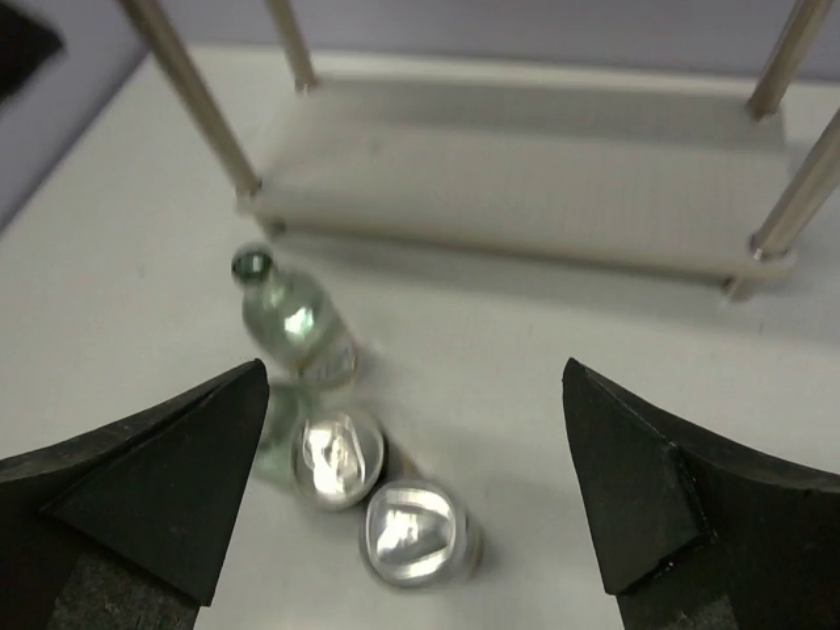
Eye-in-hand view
Camera-to-small bottle at (x=290, y=315) range? Roughly is fine. Tell me briefly. Depth: 35 cm.
Moving forward 10 cm along where it's aimed, does the hand stay short of the shelf leg at (x=197, y=92)? Yep.
To get my fingers lined up with the shelf leg at (x=197, y=92), which way and how far do I move sideways? Roughly is fine. Tell me briefly. Roughly 18 cm left for the shelf leg at (x=197, y=92).
gripper to the small bottle at (x=290, y=315): go left or go right? Tell me briefly. Left, I think.
